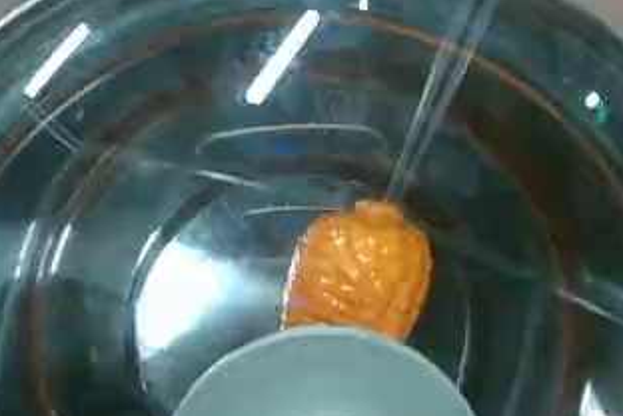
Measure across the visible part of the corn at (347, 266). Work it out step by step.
Actual span ≈ 4.5 cm
Opposite edges: (292, 261), (434, 274)
Apparent span = √((434 − 292)² + (274 − 261)²) = 143 px
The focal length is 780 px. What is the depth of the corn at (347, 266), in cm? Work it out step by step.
Distance = focal length × actual span ÷ apparent span = 780 × 4.5 ÷ 143 = 24.5 cm
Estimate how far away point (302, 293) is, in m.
0.241
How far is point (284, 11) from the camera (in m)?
0.200
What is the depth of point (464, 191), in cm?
24.8
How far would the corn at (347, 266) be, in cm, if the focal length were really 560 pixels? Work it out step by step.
Distance = focal length × actual span ÷ apparent span = 560 × 4.5 ÷ 143 = 17.6 cm
